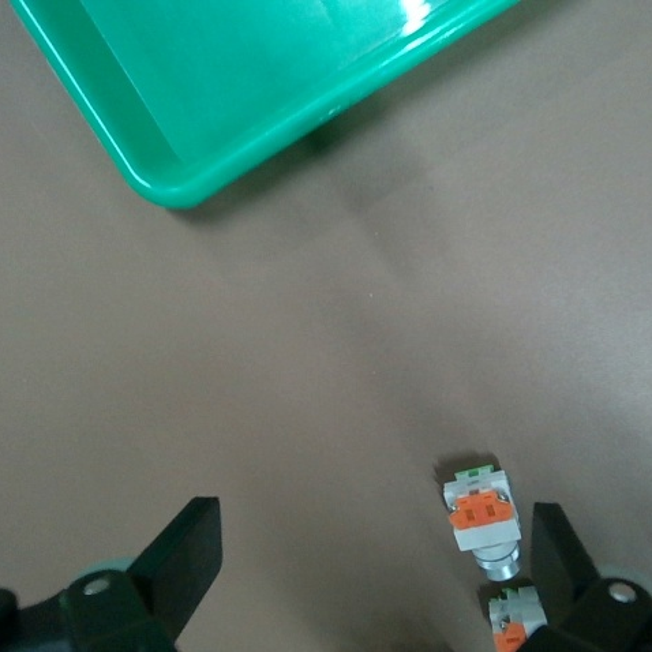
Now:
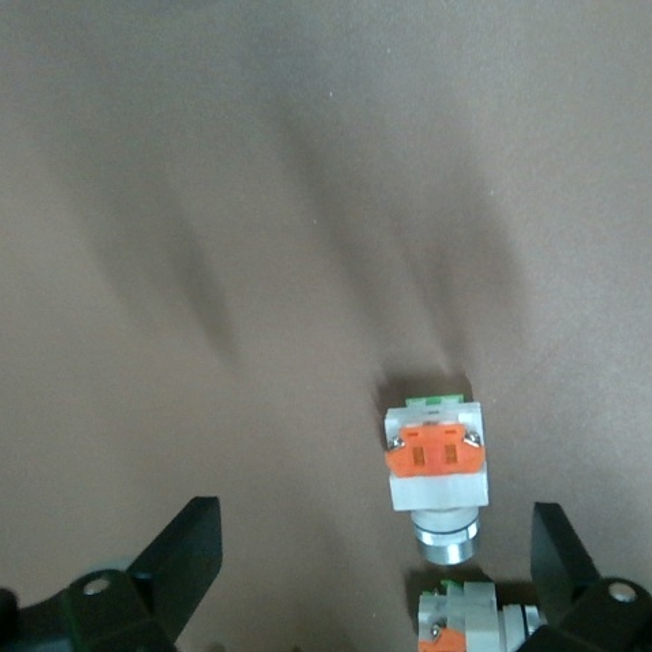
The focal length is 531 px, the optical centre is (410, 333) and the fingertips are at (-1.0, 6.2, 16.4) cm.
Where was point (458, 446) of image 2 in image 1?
[495, 505]
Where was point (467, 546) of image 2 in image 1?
[513, 565]
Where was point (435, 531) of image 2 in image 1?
[490, 560]
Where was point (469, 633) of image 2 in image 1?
[526, 623]
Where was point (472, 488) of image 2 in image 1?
[509, 529]
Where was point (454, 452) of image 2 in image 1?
[492, 509]
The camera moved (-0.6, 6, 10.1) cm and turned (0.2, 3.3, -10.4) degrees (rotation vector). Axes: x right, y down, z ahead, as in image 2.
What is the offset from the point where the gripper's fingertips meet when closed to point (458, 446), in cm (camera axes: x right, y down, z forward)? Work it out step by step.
Same point in image 1: (495, 505)
Lens distortion: small
With the camera's turn undone = (495, 505) rotated by (-0.2, -3.3, 10.4) degrees = (432, 516)
Shift in y = 516 - 446 = 70 px
Pixels from centre = 516 - 333 = 183 px
Depth = (focal length × move down - pixels from centre × move ahead) / shift = (531 × 6 - 183 × 10.1) / 70 = (3186 - 1848.3) / 70 = 1337.7 / 70 = 19.1 cm
Right of the camera = (x - centre x) × depth / focal length = (458 - 410) × 19.1 / 531 = 1.7 cm
Down from the camera = (y - centre y) × depth / focal length = (446 - 333) × 19.1 / 531 = 4.1 cm
Offset = (right, down, depth) - fingertips = (1.7, 4.1, 19.1) - (-1.0, 6.2, 16.4) = (2.7, -2.1, 2.7) cm
Between the fingers? no
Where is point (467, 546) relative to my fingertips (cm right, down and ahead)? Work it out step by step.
Same point in image 1: (513, 565)
Lens distortion: small, but the point shifts too little to triangulate reliably
Depth ≈ 20.8 cm
Right of the camera = (x - centre x) × depth / focal length = (467 - 410) × 20.8 / 531 = 2.2 cm
Down from the camera = (y - centre y) × depth / focal length = (546 - 333) × 20.8 / 531 = 8.3 cm
Offset = (right, down, depth) - fingertips = (2.2, 8.3, 20.8) - (-1.0, 6.2, 16.4) = (3.2, 2.1, 4.4) cm
Between the fingers? no
